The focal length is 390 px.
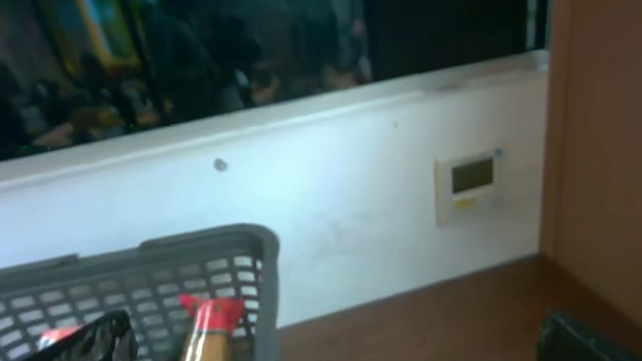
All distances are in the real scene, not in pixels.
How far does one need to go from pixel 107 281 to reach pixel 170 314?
0.094 metres

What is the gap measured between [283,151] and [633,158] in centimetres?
51.1

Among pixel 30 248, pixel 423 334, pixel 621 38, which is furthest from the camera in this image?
pixel 423 334

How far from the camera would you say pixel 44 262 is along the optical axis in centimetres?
50.7

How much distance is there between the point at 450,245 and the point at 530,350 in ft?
2.236

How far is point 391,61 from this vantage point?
634mm

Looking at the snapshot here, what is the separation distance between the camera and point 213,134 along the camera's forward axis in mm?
573

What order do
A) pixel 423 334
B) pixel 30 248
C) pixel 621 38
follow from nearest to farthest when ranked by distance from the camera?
pixel 621 38, pixel 30 248, pixel 423 334

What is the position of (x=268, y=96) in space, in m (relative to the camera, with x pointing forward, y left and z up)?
(0.613, 0.081, 0.131)

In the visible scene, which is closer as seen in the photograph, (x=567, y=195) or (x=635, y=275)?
(x=635, y=275)

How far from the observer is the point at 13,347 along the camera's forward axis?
0.524 meters

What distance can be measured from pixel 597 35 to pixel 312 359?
668 mm

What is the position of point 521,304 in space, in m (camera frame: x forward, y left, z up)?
(0.663, -0.356, -0.219)

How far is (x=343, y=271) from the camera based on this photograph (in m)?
0.699

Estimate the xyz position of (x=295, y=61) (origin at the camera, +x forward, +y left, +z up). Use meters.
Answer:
(0.603, 0.038, 0.183)

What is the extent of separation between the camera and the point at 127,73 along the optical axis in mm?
562

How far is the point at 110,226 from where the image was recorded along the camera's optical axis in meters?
0.584

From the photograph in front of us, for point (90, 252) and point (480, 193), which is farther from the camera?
point (480, 193)

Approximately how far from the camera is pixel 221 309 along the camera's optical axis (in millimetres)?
513

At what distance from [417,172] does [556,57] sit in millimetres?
297

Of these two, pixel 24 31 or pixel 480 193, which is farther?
pixel 480 193

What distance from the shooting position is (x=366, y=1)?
593 millimetres

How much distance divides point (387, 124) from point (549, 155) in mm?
320
